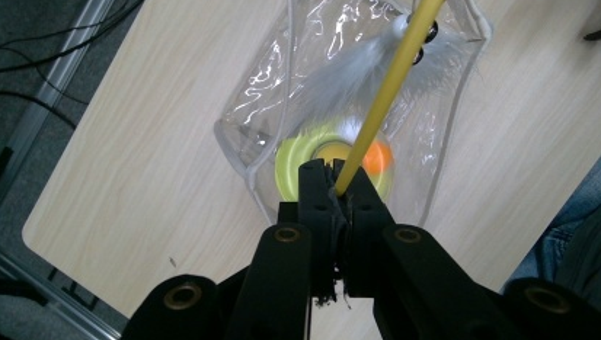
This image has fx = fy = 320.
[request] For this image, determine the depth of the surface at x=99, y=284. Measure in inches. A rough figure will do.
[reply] 18 in, roughly.
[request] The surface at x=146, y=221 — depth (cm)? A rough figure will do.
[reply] Estimated at 44 cm.
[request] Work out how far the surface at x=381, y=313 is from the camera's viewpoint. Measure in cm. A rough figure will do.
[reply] Its depth is about 8 cm.
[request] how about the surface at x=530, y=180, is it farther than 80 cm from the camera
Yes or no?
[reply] no
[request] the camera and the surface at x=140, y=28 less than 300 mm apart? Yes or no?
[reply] no
